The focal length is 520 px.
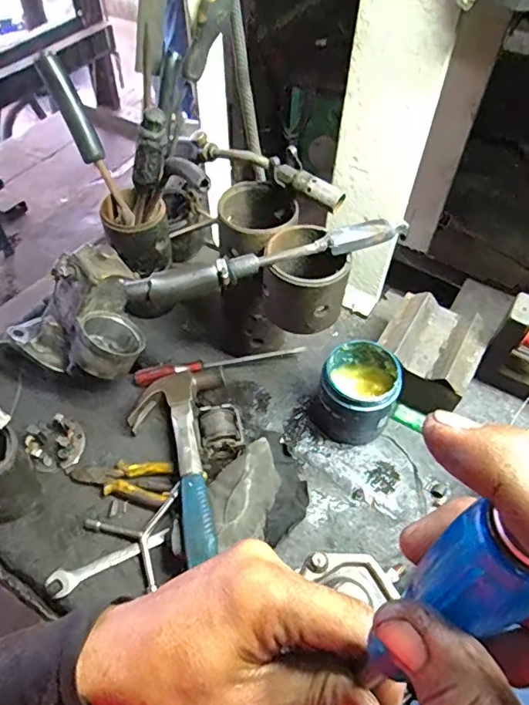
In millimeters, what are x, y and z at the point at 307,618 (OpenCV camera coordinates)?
(18, 111, 216)

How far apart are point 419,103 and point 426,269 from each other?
648 millimetres

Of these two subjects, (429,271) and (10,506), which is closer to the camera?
(10,506)

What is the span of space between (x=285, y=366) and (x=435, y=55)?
436 mm

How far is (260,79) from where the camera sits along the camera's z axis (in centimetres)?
232.2

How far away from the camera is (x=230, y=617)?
21.7 centimetres

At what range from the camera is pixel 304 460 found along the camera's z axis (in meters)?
0.646

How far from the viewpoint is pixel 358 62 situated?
702 mm

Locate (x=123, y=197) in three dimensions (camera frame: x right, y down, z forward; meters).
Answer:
(-0.182, -0.200, 0.667)

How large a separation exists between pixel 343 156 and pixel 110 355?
479 millimetres

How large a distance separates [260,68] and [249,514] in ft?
7.352

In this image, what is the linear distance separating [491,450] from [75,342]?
59.0 centimetres

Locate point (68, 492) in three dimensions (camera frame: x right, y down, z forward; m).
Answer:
(-0.240, 0.171, 0.631)

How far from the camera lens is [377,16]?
25.43 inches

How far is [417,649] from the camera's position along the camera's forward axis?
0.453 feet

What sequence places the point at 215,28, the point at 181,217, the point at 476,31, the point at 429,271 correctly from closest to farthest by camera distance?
1. the point at 215,28
2. the point at 181,217
3. the point at 476,31
4. the point at 429,271

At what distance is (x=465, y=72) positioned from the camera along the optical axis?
35.86 inches

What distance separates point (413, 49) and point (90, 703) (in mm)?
731

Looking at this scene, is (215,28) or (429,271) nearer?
(215,28)

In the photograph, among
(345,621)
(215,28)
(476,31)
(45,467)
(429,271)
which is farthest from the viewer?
(429,271)

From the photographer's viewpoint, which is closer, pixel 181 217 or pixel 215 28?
pixel 215 28

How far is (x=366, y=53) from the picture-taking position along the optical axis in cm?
68.7

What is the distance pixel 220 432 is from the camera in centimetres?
62.4
